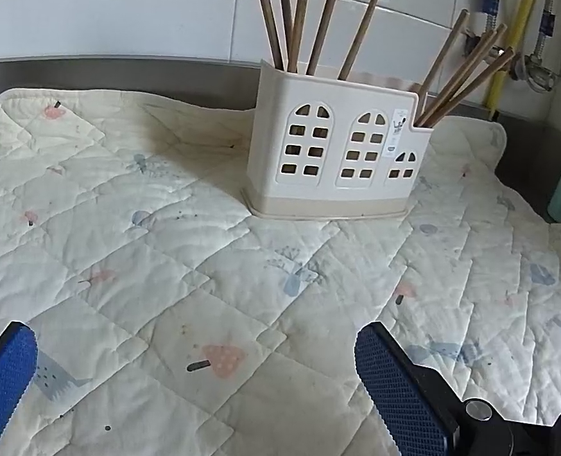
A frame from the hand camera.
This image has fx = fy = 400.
What's the straight distance from the spot at pixel (x=534, y=251) over to the spot at pixel (x=429, y=312)?
Options: 39 cm | 62 cm | 25 cm
25 cm
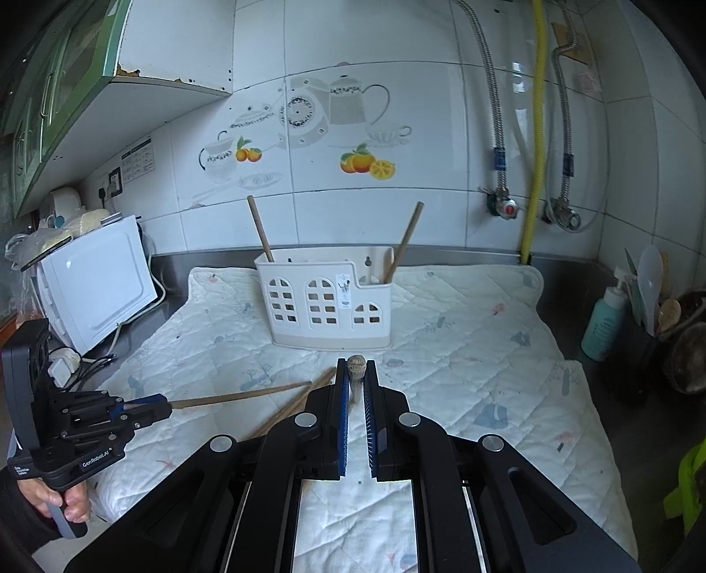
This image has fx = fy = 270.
What's the straight distance from the spot at pixel (x=171, y=436) over to the spot at pixel (x=385, y=207)?
Options: 50 cm | 33 cm
50 cm
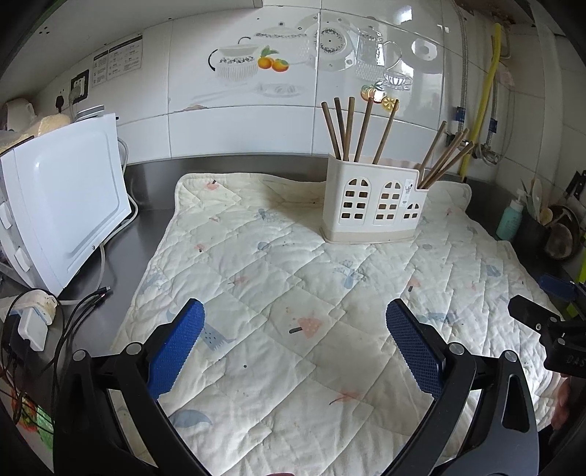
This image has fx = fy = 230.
What's the straight distance from the spot at pixel (x=440, y=72) over to the spot at pixel (x=359, y=67)?
Options: 6 cm | 24 cm | 12 cm | 47 cm
24 cm
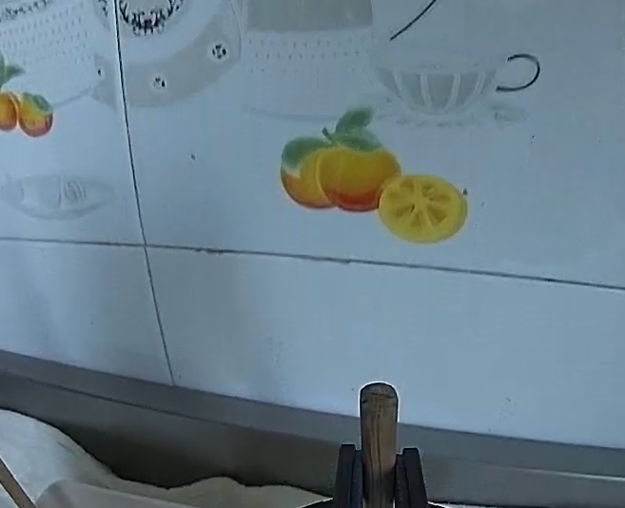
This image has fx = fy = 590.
What's the straight distance from the spot at pixel (x=407, y=244) over to the spot at pixel (x=263, y=313)?
Options: 2 cm | 10 cm | 1 cm | 5 cm
10 cm
